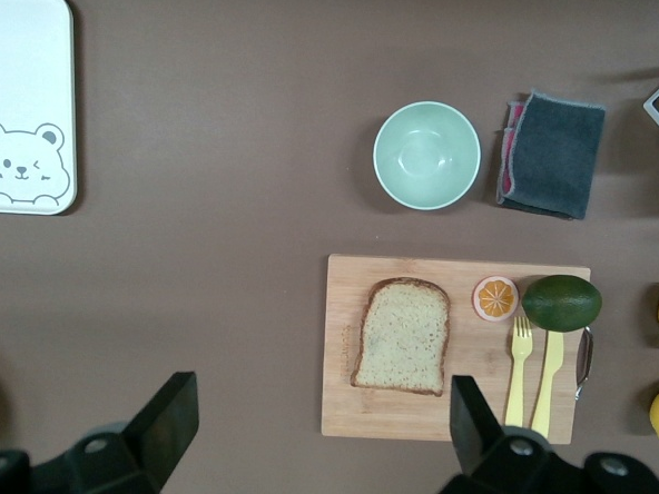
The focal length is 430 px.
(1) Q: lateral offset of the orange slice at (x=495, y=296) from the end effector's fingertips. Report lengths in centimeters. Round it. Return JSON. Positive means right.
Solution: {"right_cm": 19}
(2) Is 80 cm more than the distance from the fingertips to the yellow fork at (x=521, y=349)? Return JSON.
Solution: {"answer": true}
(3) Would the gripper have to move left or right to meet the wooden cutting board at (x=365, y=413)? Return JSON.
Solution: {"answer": "right"}
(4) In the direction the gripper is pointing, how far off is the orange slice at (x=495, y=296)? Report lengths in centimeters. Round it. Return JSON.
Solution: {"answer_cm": 36}
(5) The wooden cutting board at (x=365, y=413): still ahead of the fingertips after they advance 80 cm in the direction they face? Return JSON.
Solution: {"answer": false}
